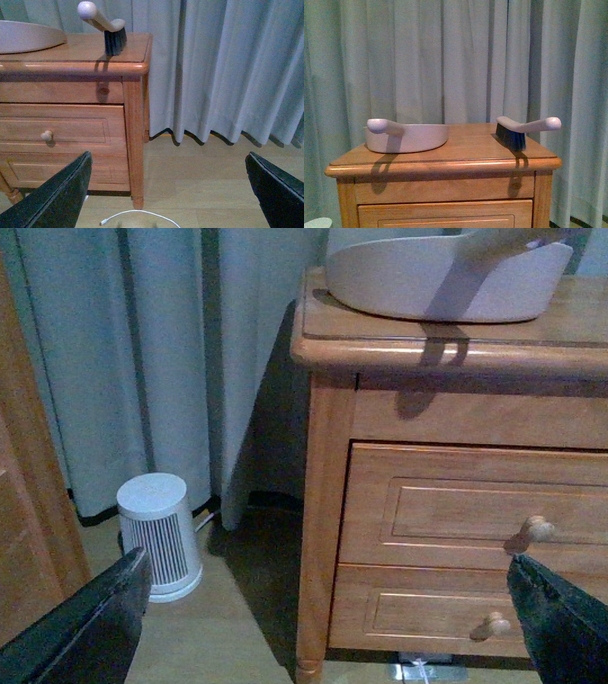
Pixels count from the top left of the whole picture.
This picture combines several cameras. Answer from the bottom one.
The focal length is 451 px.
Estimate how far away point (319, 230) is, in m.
0.680
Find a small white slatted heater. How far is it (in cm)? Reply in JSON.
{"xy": [159, 533], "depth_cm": 71.9}
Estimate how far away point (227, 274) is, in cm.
66.2
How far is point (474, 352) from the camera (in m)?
0.341
